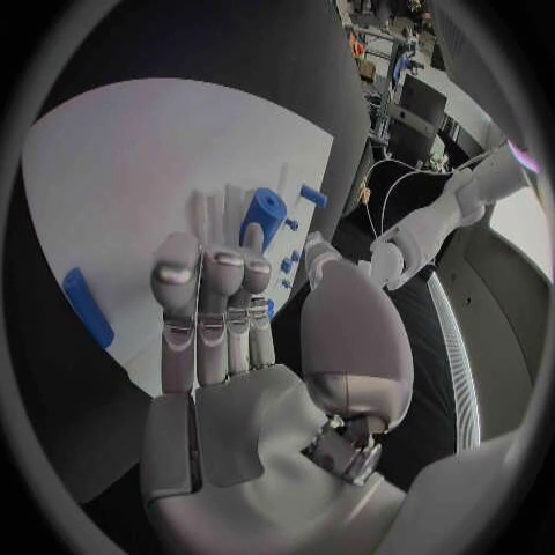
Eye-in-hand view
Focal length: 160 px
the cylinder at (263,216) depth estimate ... 0.125 m
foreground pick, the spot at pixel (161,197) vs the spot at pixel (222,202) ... The spot at pixel (161,197)
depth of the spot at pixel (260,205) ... 0.122 m
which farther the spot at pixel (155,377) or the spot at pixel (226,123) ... The spot at pixel (155,377)
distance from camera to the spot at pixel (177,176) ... 0.088 m
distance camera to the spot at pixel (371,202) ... 2.363 m
